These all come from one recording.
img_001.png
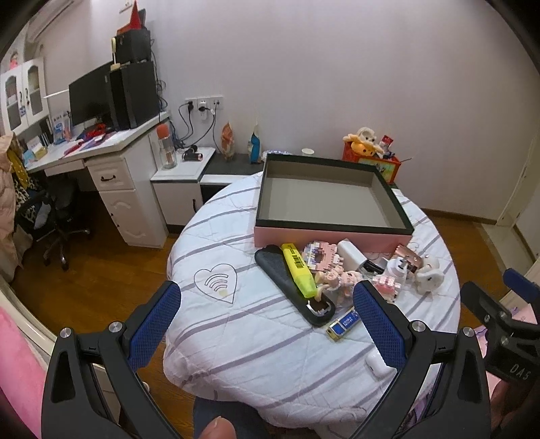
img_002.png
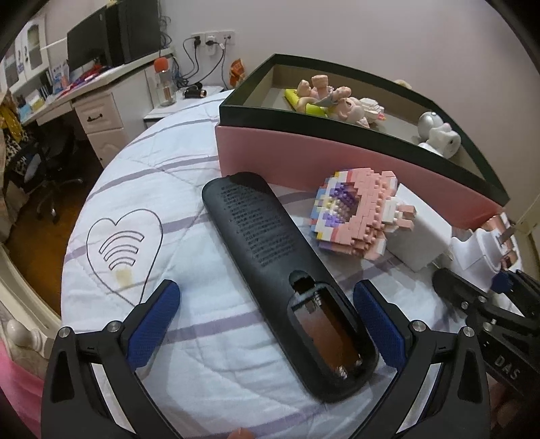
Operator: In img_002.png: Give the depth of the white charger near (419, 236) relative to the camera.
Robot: 4.0 inches.
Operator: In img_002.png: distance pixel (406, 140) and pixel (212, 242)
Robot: 10.5 inches.
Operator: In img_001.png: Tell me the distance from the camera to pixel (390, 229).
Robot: 11.7 inches.
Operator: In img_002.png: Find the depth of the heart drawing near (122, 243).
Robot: 4.4 inches.
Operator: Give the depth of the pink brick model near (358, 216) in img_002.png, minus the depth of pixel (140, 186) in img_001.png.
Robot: -32.8 inches.
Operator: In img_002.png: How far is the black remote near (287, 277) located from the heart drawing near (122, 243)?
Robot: 4.1 inches.
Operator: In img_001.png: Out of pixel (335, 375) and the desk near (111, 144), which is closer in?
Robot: Pixel (335, 375).
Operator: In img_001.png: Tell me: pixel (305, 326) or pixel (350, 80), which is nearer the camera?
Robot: Pixel (305, 326).
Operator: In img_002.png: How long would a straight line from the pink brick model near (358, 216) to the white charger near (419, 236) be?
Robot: 1.8 inches.
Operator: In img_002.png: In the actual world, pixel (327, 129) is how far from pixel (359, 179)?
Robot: 1.3 inches.
